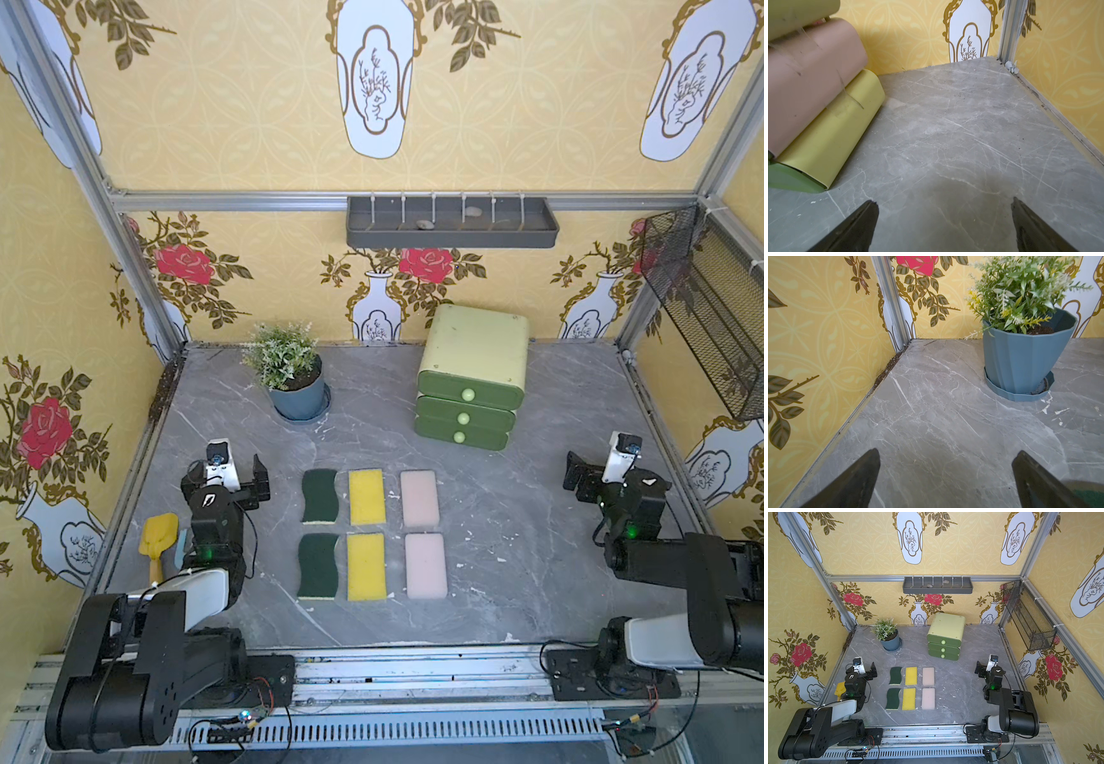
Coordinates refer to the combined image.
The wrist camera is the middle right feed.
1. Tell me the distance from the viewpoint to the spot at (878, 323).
~42.6 cm
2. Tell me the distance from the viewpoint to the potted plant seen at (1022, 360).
~20.2 cm
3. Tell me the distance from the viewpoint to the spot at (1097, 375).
~27.4 cm
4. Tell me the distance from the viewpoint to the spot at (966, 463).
~19.9 cm
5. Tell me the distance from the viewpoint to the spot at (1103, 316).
~36.9 cm
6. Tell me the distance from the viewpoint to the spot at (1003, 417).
~23.9 cm
